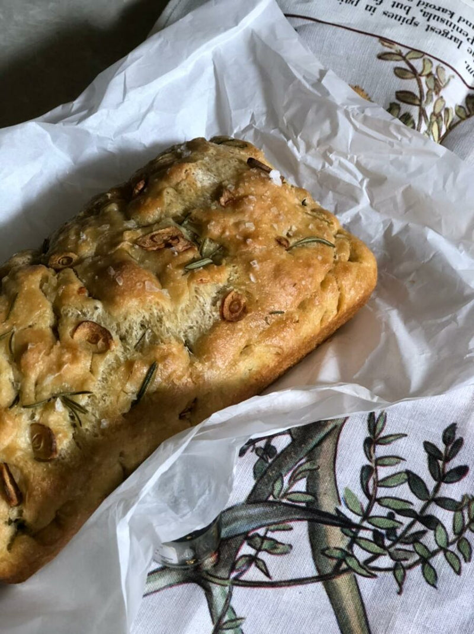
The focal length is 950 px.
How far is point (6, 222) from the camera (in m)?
0.504
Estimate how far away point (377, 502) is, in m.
0.457
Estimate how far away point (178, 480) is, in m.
0.398
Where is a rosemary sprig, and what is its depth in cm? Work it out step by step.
Location: (57, 396)
Opposite edges: (21, 406), (91, 392)
Span in pixels = sqrt((91 - 21)^2 + (406 - 392)^2) = 71 px
Real span ≈ 3.0 cm
Distance from the camera = focal length * real span / span in pixels = 950 * 3.0 / 71 = 40.1 cm
